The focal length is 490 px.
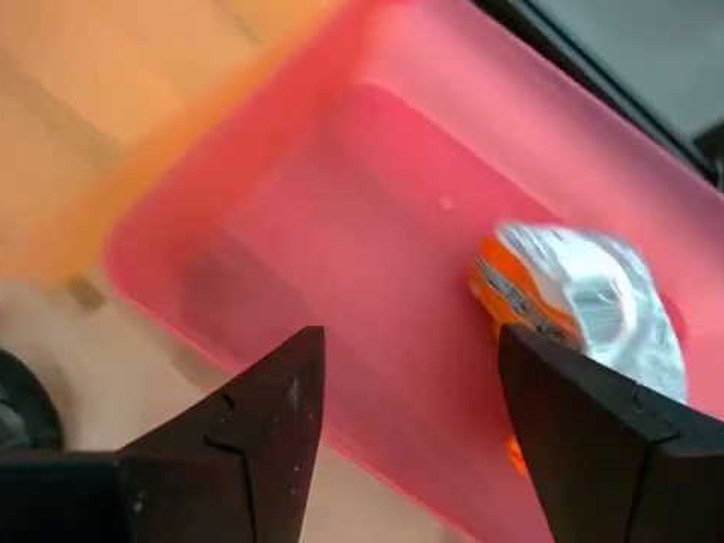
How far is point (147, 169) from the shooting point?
0.751 ft

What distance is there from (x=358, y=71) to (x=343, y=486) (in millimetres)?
208

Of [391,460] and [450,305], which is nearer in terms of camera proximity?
[391,460]

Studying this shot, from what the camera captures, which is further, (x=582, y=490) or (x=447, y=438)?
(x=447, y=438)

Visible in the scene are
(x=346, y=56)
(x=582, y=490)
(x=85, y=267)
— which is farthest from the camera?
(x=346, y=56)

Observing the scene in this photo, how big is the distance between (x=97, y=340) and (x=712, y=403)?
11.34 inches

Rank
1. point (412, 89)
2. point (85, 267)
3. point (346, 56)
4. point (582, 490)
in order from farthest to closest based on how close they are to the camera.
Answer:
point (412, 89) → point (346, 56) → point (85, 267) → point (582, 490)

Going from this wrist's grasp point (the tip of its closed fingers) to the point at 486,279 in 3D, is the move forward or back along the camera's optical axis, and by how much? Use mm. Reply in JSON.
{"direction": "forward", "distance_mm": 114}

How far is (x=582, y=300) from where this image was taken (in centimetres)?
19.1

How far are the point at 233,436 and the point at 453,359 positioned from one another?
0.18m

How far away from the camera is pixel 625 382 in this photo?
0.246 ft

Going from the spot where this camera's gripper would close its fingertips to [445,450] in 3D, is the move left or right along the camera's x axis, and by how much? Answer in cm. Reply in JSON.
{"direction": "right", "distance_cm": 2.4}

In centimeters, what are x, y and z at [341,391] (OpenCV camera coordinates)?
(-0.9, 5.3, 21.9)

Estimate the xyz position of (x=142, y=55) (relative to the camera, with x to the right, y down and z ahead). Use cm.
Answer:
(-11.0, -10.8, 24.6)

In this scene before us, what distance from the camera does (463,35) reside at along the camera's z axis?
238 mm

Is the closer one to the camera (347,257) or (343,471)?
(343,471)

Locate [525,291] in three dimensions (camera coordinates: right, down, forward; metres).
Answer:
(0.070, 0.009, 0.209)

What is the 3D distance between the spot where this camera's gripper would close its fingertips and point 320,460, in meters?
0.12

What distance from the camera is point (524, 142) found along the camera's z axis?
264 millimetres

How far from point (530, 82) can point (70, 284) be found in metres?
0.23

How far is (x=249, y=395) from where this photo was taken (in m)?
0.07

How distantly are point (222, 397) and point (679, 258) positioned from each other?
0.899 ft

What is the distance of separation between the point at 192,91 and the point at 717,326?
30.3 cm

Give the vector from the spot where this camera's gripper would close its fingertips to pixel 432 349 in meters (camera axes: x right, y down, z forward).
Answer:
(0.020, 0.019, 0.126)

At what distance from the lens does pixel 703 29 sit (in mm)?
1817

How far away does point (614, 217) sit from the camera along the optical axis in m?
0.27

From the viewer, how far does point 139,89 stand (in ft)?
0.79
